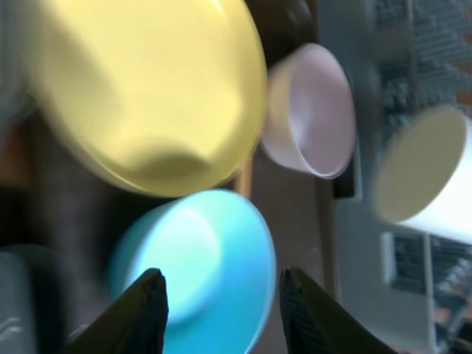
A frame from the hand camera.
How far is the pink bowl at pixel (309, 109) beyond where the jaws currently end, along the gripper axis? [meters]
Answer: About 0.29 meters
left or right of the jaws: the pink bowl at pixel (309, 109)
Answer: Right
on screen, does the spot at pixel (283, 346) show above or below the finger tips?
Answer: Below
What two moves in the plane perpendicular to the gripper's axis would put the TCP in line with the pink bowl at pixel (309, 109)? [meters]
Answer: Right: 0.10 meters, then down: 0.04 meters
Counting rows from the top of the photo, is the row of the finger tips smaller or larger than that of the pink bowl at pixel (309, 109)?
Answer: Larger
